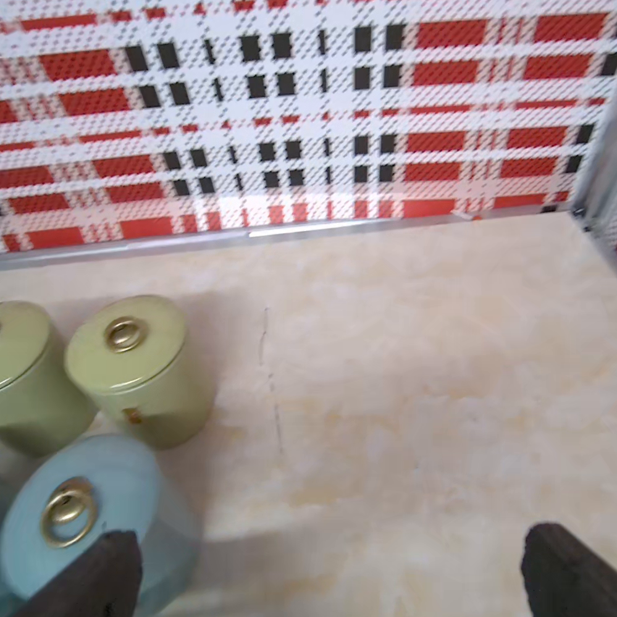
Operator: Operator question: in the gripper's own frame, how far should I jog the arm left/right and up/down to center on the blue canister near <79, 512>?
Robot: Go 12.9 centimetres left and 8.8 centimetres down.
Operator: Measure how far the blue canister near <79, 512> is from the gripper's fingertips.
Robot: Distance is 17.9 centimetres.
